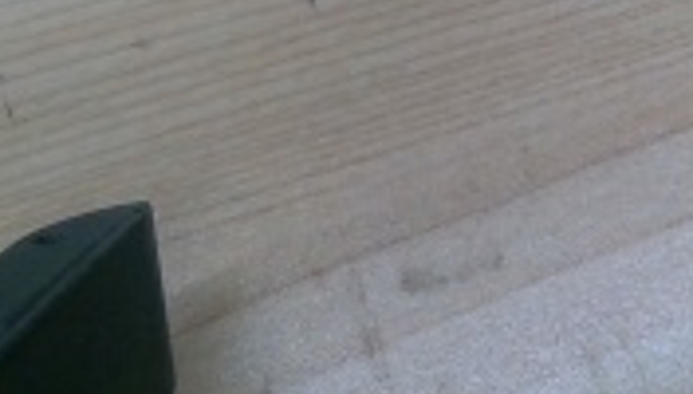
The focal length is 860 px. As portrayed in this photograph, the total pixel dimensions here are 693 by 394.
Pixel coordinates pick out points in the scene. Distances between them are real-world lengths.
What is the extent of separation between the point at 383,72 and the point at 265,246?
0.03 meters

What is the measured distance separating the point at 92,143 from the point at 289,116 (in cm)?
2.6

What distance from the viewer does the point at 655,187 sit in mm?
103

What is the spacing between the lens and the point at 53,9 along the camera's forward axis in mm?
130

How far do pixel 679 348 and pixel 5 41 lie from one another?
10.0 centimetres

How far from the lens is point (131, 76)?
12.3cm

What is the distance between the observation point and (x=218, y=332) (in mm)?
104

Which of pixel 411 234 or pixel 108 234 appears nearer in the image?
pixel 108 234

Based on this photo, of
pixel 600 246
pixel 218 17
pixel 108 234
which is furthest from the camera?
pixel 218 17

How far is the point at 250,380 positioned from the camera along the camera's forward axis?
0.332 ft

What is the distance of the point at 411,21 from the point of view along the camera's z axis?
120 mm

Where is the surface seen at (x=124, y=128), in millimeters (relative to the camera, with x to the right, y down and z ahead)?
(-29, -9, 119)

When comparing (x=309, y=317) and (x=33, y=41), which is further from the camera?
(x=33, y=41)

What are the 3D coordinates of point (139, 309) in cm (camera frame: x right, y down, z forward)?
(-1.8, 1.0, 8.3)

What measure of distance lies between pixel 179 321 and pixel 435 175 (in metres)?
0.04

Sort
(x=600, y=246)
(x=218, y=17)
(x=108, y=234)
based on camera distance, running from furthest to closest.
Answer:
(x=218, y=17) → (x=600, y=246) → (x=108, y=234)

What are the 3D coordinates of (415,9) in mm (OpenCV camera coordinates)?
(10, -26, 120)

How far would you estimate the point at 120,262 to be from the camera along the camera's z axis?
0.261ft

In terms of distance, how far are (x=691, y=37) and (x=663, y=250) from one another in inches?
1.27

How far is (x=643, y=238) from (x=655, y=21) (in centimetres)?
3.3

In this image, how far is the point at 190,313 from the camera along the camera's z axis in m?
0.11

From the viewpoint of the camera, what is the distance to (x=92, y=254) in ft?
0.25

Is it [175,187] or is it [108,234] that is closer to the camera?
[108,234]
